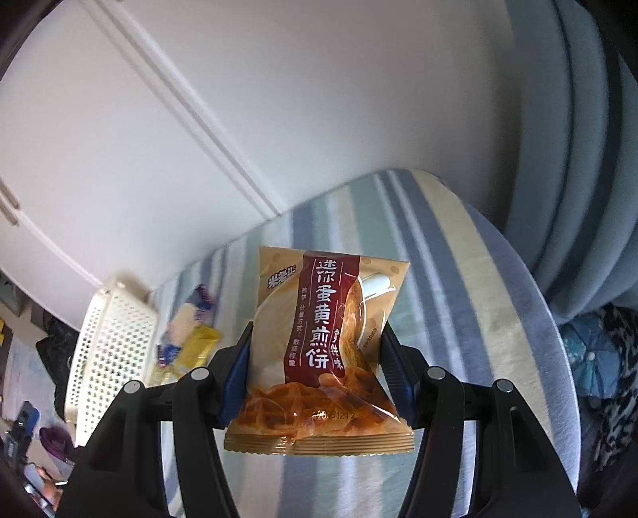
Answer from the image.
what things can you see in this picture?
there's a snack packet by the gripper, a striped cloth surface, a white holed basket, some smaller packs, white cabinet doors and a curtain.

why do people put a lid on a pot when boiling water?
it keeps the heat in so the water boils faster.

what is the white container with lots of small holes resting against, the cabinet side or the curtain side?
the cabinet side

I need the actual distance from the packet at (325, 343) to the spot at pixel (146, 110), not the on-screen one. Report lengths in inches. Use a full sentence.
A straight line from the packet at (325, 343) to the spot at pixel (146, 110) would be 11.8 inches long.

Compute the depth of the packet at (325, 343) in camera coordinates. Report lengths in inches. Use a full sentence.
The scene depth at the packet at (325, 343) is 3.5 inches.

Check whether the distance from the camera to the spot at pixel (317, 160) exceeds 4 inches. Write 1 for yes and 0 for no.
1

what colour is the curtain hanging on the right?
the curtain is a greyish blue.

